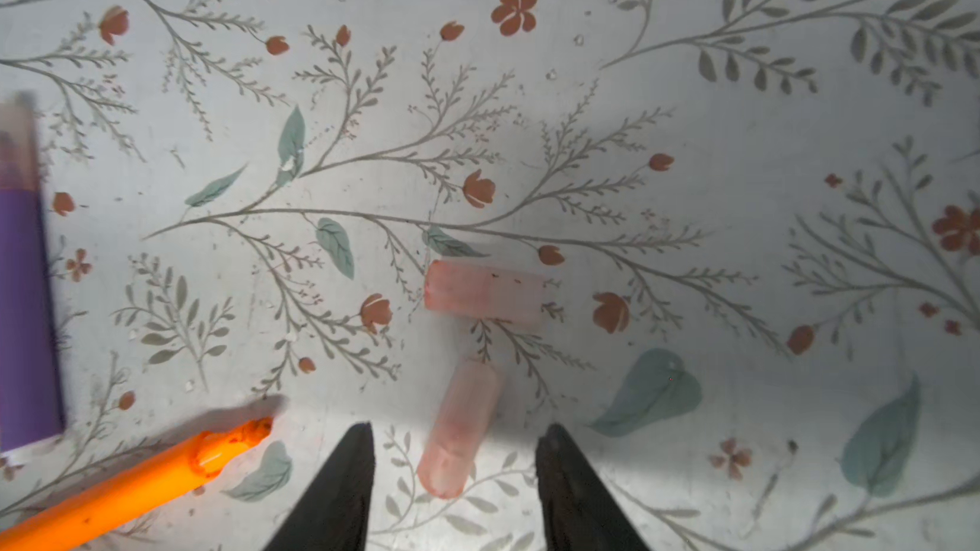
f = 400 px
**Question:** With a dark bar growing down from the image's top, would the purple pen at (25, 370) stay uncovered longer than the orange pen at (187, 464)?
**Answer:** no

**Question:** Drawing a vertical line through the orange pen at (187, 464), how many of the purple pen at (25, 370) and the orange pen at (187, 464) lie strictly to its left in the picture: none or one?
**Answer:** one

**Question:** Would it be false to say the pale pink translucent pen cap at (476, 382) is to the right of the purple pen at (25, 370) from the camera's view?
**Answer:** no

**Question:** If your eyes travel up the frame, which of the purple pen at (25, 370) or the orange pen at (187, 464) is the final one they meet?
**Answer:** the purple pen

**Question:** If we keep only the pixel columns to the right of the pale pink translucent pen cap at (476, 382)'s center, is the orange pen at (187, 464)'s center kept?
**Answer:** no

